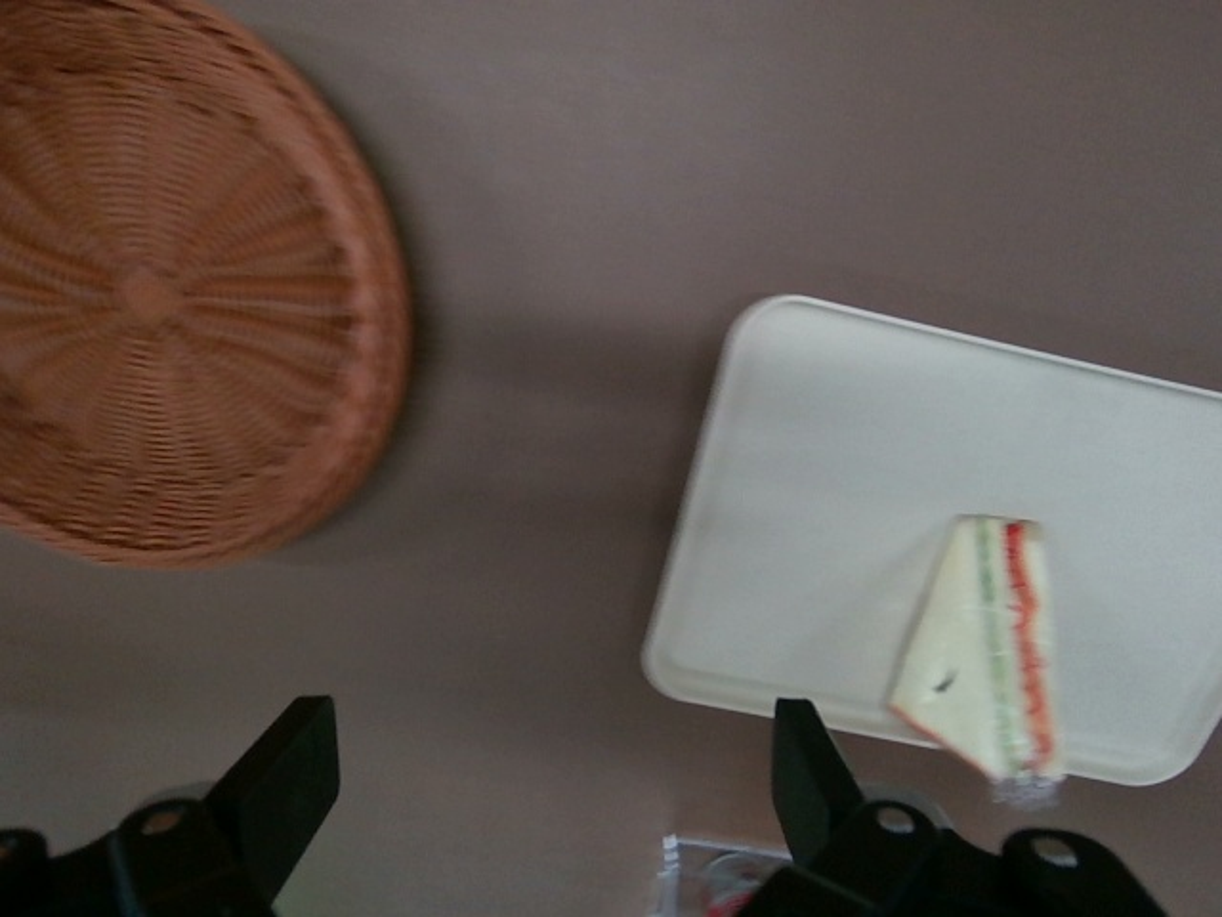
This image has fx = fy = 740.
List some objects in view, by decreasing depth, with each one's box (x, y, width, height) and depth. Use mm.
- clear plastic package: [651, 835, 139, 82]; 531 mm
- white tray: [645, 296, 577, 489]; 429 mm
- brown wicker basket: [0, 0, 409, 567]; 408 mm

